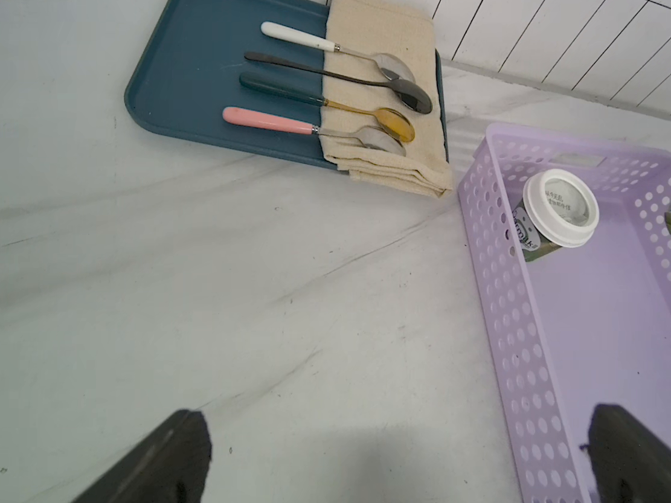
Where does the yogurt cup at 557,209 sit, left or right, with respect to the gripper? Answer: right
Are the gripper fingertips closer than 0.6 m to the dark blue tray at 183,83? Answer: yes
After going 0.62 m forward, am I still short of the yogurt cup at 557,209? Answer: no
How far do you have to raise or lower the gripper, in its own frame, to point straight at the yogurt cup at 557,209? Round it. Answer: down by 4 in
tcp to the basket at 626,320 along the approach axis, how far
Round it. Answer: 10 in
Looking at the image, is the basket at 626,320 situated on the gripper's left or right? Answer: right
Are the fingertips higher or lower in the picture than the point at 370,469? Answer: higher
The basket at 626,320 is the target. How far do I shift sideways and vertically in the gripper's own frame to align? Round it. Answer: right by 10 in, down by 9 in
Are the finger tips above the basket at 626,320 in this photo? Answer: no
